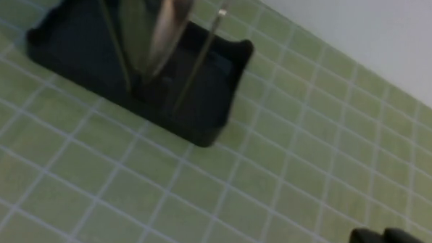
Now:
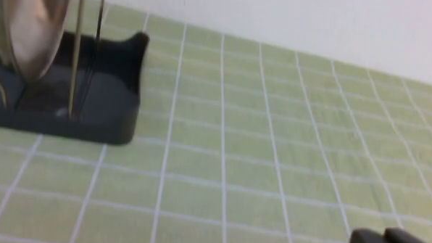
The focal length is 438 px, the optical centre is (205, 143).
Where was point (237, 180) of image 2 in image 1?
[283, 207]
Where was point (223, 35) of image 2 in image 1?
[325, 48]
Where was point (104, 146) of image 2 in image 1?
[190, 145]
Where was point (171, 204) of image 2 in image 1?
[226, 213]
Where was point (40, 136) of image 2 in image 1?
[147, 122]
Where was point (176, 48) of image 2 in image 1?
[278, 53]
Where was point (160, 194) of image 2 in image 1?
[220, 202]
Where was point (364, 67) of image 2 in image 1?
out of view
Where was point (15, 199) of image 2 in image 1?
[118, 176]
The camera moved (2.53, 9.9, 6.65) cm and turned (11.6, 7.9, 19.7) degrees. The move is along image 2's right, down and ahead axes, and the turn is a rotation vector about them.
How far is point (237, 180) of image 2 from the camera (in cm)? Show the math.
Match in image 1: (283, 207)
Lens distortion: small
With the camera's turn undone = (283, 207) rotated by (-11.6, -7.9, -19.7) degrees = (258, 277)
Disparity in y = 277 - 180 = 97 px
Pixels from centre = 277 - 143 = 134 px
Depth = (focal length * move down - pixels from centre * move ahead) / disparity = (438 * 9.9 - 134 * 6.65) / 97 = (4336.2 - 891.1) / 97 = 3445.1 / 97 = 35.5 cm
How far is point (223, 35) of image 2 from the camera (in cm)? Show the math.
Match in image 1: (325, 48)
Lens distortion: small
With the camera's turn undone = (325, 48) rotated by (-11.6, -7.9, -19.7) degrees = (238, 115)
Disparity in y = 115 - 35 = 80 px
Pixels from centre = 115 - 143 = -28 px
Depth = (focal length * move down - pixels from centre * move ahead) / disparity = (438 * 9.9 - (-28) * 6.65) / 80 = (4336.2 - (-186.2)) / 80 = 4522.4 / 80 = 56.5 cm
